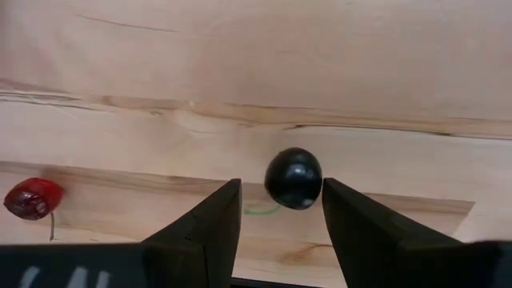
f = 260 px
The little red berry lies ahead of the gripper tips, along the gripper axis, by 2.2 cm.
The estimated depth of the small black ball from the camera is 10.8 cm.
The lateral and vertical move bringing the gripper in line with the small black ball is 0.3 cm right and 0.5 cm up.
